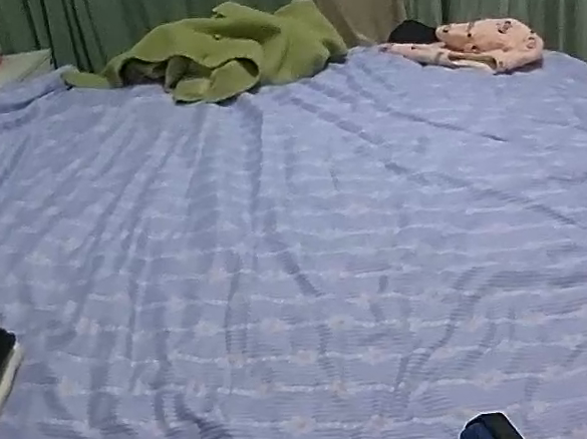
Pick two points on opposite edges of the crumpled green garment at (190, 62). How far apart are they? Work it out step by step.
Real size: about 64.4 cm
Opposite edges: (111, 86), (329, 21)
Apparent size = sqrt((329 - 111)^2 + (86 - 21)^2) = 227 px
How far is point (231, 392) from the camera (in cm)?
69.7
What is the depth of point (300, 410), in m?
0.66
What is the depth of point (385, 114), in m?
1.27
